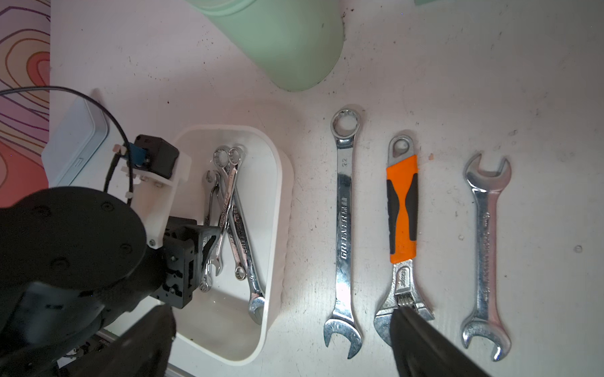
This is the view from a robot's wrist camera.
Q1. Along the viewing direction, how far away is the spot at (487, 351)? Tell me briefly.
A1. 220 mm or so.

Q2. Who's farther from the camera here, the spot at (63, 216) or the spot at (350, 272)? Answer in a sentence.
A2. The spot at (350, 272) is farther.

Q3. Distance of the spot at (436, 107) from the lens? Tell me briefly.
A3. Roughly 238 mm.

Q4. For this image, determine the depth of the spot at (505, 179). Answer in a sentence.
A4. I'd estimate 216 mm.

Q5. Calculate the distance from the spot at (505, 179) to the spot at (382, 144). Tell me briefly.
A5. 110 mm or so.

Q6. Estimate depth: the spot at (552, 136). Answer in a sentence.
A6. The depth is 209 mm.

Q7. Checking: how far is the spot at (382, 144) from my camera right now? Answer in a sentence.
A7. That's 254 mm.

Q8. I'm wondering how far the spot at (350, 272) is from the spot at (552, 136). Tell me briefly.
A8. ~213 mm

